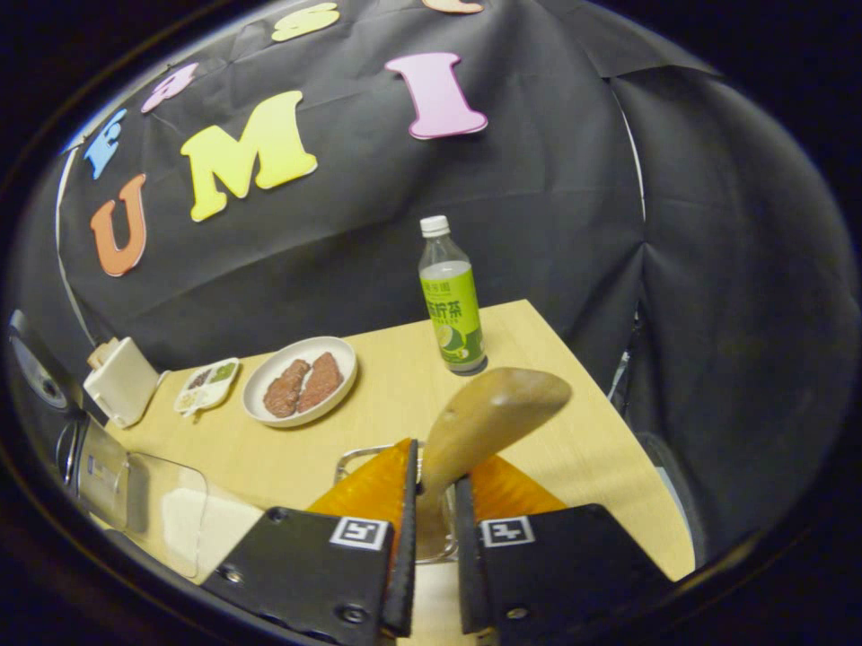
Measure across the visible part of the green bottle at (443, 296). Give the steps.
Physical size ≈ 5.7 cm
Edges: (426, 300), (474, 290)
Apparent size = √((474 − 426)² + (300 − 290)²) = 49 px
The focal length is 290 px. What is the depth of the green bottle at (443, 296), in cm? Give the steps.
Distance = focal length × physical size ÷ apparent size = 290 × 5.7 ÷ 49 = 33.7 cm
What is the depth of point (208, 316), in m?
0.589
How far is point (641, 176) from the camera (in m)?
0.477
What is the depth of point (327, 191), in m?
0.515
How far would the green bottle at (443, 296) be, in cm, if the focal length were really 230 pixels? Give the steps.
Distance = focal length × physical size ÷ apparent size = 230 × 5.7 ÷ 49 = 26.8 cm
